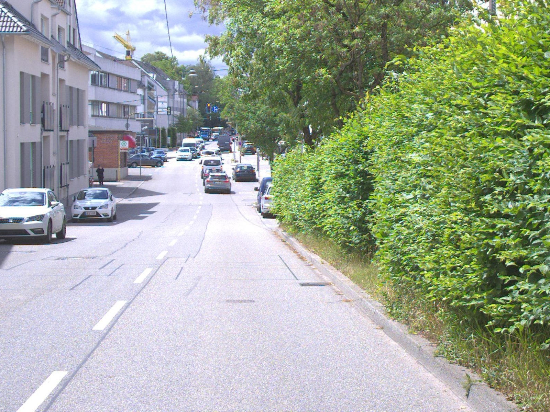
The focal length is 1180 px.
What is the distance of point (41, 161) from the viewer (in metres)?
52.0

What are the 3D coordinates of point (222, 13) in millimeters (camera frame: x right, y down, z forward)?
(-1394, -5091, 31253)

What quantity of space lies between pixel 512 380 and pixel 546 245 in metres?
1.29

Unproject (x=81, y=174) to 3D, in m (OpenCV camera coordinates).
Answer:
(-10.70, -1.76, 65.05)

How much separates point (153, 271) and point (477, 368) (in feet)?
38.8

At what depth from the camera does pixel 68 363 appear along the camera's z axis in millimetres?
10061

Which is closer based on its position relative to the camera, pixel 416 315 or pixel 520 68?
pixel 520 68

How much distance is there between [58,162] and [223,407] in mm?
49455

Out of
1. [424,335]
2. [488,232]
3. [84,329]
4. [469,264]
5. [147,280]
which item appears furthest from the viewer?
[147,280]

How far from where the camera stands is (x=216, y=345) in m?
11.3

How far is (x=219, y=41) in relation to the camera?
3236cm

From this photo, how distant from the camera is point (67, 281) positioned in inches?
724

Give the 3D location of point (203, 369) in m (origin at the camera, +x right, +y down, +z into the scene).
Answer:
(-0.59, 1.36, 9.80)

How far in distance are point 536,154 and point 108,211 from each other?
42102 mm

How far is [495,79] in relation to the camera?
7949mm

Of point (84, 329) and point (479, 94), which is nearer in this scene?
point (479, 94)

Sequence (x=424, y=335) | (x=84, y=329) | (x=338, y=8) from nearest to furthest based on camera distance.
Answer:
(x=424, y=335), (x=84, y=329), (x=338, y=8)

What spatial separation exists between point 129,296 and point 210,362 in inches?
242

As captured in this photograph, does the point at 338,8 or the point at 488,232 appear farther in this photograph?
the point at 338,8

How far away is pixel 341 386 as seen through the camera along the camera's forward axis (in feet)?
29.6

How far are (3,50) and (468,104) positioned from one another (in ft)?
132

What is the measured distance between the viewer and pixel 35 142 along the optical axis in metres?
49.1

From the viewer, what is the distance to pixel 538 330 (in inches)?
289
